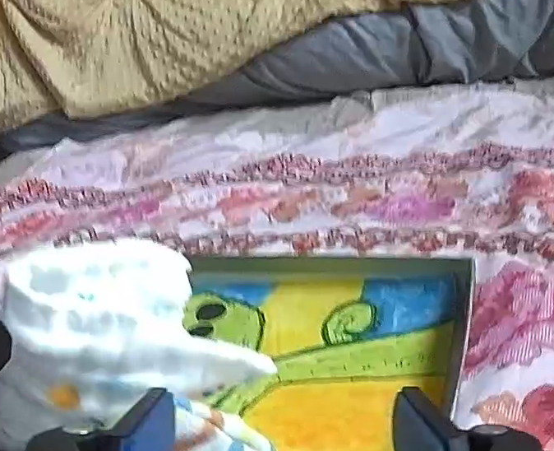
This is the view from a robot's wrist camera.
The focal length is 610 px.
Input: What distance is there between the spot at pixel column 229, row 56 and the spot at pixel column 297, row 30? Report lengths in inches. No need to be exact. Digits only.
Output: 5
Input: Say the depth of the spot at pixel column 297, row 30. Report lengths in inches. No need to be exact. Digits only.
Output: 44
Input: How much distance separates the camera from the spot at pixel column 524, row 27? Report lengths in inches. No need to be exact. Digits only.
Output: 41
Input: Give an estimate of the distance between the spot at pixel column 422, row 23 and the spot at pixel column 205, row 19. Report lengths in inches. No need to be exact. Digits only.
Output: 16
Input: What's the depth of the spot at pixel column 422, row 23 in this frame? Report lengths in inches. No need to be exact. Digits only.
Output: 41
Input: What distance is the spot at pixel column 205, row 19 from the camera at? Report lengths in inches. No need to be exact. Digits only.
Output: 45
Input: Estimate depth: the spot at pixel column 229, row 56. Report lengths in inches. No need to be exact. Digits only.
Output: 44
